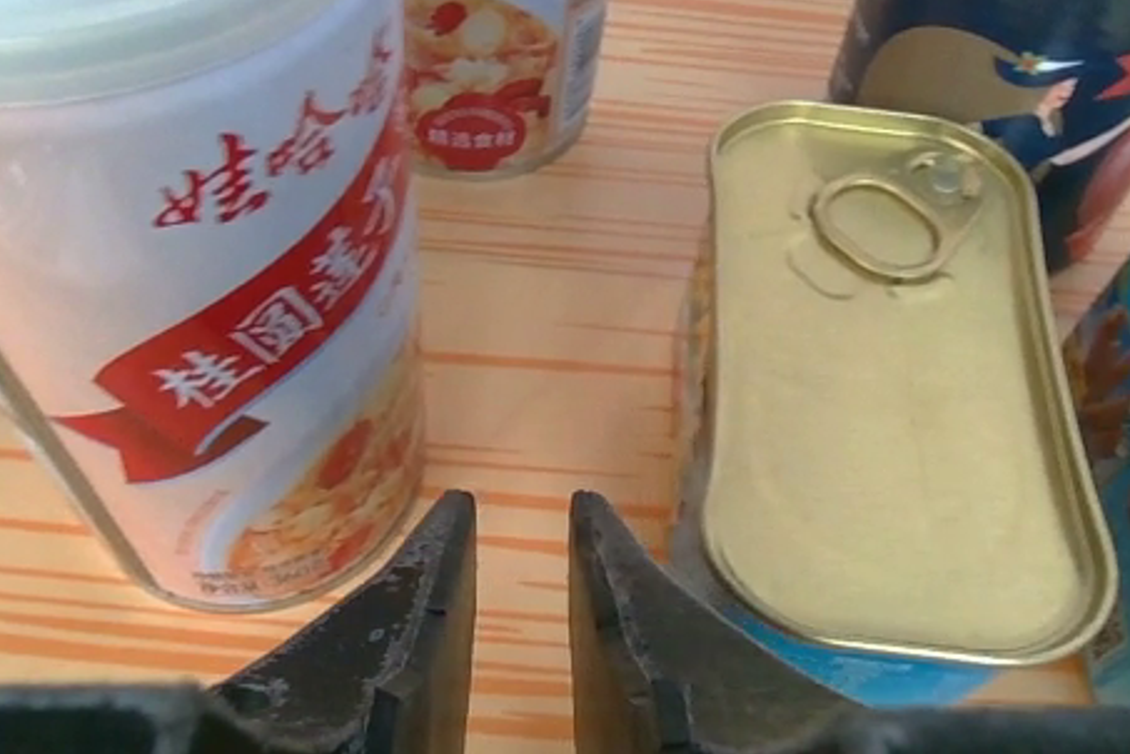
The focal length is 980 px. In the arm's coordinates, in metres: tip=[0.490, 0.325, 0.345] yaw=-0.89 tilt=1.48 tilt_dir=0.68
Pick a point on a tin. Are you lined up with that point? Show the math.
Tin: pixel (891, 515)
Going straight down, the gripper lands at: (517, 593)
Error right in the image ≈ 0.051 m
Error up in the image ≈ -0.007 m, ignoring height (the point only appears above the landing spot because of the viewpoint)
Image right, in the arm's axes = (cos(yaw), sin(yaw)) = (cos(-0.89), sin(-0.89)) = (0.629, -0.777)
Image up, in the arm's axes = (-sin(yaw), cos(yaw)) = (0.777, 0.629)
Move = error right × image right + error up × image up = 0.051 × (0.629, -0.777) + (-0.007) × (0.777, 0.629) = (0.027, -0.044) m
Target = tip + move = (0.490, 0.325) + (0.027, -0.044) = (0.517, 0.281) m
Length of the move = √(0.027² + (-0.044)²) = 0.052 m
Lined up (within 0.02 m)? 0.052 ≥ 0.02, so no
